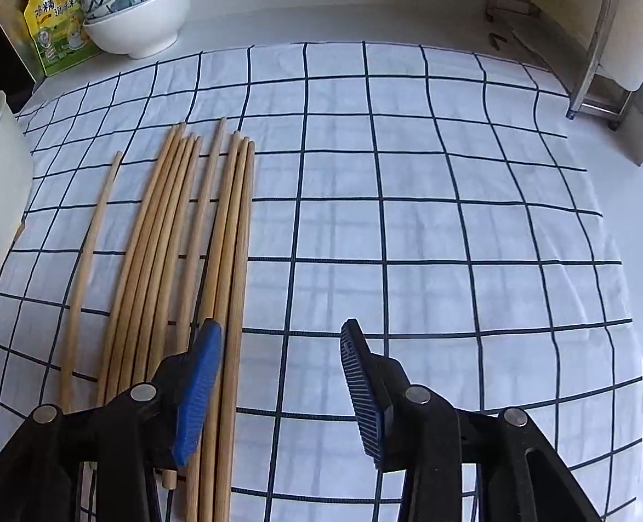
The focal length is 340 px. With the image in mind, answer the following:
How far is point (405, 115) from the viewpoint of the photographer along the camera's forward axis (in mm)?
224

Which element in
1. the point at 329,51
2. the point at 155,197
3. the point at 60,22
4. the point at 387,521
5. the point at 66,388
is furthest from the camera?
the point at 60,22

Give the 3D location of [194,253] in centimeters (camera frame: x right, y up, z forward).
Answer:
(-6.8, 0.4, 17.3)

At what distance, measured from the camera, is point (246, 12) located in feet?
1.126

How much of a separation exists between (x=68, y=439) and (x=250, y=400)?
0.301 feet

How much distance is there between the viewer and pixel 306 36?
0.974 ft

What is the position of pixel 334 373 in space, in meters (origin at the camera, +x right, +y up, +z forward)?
(0.007, -0.051, 0.148)

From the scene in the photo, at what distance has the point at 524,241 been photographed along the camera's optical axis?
17.2cm

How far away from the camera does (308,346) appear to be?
0.154 m

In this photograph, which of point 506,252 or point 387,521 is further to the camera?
point 506,252

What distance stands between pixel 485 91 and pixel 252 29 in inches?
10.38

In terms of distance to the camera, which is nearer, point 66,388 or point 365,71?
point 66,388

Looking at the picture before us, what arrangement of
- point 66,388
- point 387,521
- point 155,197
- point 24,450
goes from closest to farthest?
point 24,450 → point 387,521 → point 66,388 → point 155,197

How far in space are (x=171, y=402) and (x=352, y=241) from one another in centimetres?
12.7

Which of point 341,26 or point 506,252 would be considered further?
point 341,26

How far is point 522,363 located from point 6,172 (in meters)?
0.356

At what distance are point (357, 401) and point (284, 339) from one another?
6.6 cm

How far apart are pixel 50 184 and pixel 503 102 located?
382 millimetres

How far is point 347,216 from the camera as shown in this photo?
185 mm

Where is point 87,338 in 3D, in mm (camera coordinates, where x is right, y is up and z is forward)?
(-130, -45, 153)

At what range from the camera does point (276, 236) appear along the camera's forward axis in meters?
0.181

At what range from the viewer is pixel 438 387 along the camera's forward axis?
14.1cm

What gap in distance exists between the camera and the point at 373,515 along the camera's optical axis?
0.116 m
